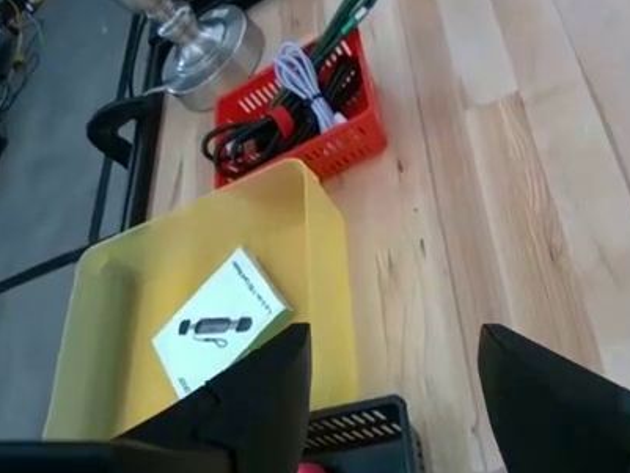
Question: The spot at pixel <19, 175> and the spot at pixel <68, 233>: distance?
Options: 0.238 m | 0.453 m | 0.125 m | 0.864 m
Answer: 0.864 m

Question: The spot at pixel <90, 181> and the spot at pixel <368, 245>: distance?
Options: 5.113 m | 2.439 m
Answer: 2.439 m

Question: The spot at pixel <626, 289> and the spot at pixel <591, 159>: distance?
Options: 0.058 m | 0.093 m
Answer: 0.093 m

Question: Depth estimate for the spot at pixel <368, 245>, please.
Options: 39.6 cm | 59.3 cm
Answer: 39.6 cm

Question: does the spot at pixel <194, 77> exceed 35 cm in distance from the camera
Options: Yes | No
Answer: Yes

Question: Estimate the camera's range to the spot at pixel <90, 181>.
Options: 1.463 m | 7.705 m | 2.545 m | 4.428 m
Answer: 2.545 m

